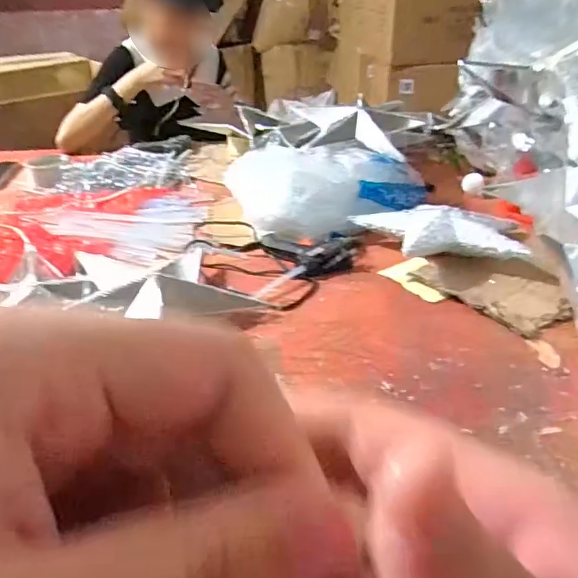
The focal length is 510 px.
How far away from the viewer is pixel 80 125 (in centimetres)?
112.8

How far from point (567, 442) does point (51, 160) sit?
1.01 metres

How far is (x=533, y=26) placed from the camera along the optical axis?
2.631ft

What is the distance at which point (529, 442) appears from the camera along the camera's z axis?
44.4 centimetres

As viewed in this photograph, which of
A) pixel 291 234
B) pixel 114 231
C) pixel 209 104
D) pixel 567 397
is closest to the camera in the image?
pixel 567 397

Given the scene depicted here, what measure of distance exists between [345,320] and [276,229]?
0.686ft

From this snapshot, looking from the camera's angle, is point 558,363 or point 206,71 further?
point 206,71

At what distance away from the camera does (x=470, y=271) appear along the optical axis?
717 mm

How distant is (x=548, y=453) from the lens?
431 mm

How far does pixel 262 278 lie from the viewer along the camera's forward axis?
2.292 feet

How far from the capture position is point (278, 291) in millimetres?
657

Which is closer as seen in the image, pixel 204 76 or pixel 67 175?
pixel 67 175

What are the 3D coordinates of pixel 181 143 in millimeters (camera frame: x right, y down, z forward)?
(-236, -318, 1109)

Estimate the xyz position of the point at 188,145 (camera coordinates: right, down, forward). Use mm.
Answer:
(-221, -315, 1109)

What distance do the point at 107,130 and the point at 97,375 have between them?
3.966 feet

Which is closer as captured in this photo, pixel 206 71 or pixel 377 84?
pixel 206 71

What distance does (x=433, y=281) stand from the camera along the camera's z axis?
65.0 cm

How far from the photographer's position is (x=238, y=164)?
893mm

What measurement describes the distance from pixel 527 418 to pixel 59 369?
477mm

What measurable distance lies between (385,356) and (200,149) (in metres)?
0.75

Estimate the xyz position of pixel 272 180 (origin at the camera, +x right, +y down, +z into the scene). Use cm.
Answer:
(-2.7, -17.6, 81.9)

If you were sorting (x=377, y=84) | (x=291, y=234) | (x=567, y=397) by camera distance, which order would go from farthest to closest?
1. (x=377, y=84)
2. (x=291, y=234)
3. (x=567, y=397)

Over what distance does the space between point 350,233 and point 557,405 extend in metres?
0.38
